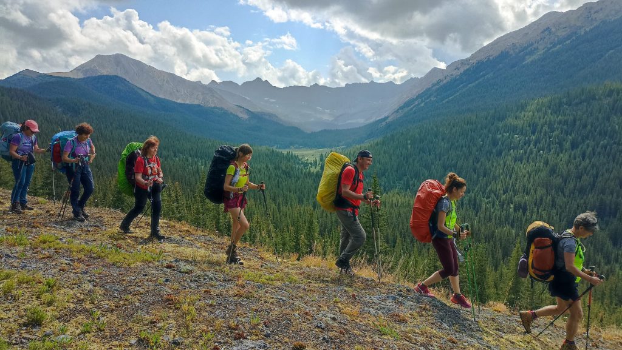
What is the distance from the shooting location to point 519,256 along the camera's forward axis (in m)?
48.2

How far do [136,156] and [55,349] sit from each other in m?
6.45

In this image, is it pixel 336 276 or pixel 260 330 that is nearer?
pixel 260 330

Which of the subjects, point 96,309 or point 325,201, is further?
point 325,201

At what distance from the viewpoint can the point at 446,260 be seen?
7.82 meters

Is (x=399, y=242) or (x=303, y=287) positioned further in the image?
(x=399, y=242)

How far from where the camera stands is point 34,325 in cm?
427

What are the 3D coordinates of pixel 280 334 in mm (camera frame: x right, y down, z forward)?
(-489, 2599, 5047)

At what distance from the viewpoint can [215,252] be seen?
34.7ft

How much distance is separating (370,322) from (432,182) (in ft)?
12.6

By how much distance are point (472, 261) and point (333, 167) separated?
4.48 meters

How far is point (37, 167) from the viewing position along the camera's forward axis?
44.4 meters

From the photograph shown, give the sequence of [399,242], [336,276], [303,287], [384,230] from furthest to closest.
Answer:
[399,242] → [384,230] → [336,276] → [303,287]

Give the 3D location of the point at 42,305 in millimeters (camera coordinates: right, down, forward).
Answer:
(-4089, 1991, 4730)

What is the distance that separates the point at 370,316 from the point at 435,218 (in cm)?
297

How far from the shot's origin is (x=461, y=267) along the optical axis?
3159cm

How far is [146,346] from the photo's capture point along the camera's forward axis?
4238mm

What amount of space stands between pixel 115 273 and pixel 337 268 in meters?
6.53

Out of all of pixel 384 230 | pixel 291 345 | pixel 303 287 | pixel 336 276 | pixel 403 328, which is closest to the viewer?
pixel 291 345

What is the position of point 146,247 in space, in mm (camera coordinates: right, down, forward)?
(-4824, 2122, 9109)

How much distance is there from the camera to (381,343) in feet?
17.7

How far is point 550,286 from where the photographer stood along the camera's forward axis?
275 inches

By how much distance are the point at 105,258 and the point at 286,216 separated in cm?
6128
